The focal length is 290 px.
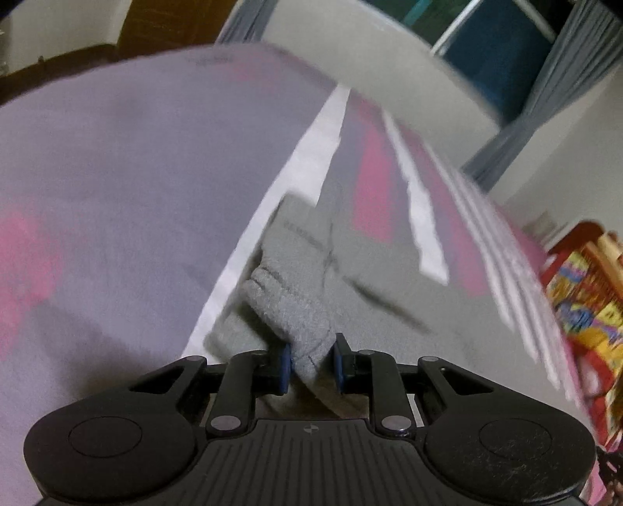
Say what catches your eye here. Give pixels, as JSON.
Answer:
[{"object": "grey knitted fleece pants", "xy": [351, 280]}]

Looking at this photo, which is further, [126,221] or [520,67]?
[520,67]

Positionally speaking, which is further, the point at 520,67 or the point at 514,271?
the point at 520,67

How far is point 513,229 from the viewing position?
1.04 meters

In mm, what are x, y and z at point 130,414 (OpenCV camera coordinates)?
(-44, 37, 53)

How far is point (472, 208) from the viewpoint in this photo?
2.412ft

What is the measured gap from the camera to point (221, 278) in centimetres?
17.6

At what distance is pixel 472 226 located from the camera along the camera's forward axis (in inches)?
23.28

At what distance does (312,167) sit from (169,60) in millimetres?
317

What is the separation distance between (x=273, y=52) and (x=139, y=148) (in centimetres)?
78.4

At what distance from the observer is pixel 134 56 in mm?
1362

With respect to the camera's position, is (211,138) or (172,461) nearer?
(172,461)

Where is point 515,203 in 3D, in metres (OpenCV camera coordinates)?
(1.603, -0.486, 1.809)

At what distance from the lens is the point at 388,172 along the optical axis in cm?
47.6

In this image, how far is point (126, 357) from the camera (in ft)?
0.38

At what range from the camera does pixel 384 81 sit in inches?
58.50

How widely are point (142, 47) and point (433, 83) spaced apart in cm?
201.9
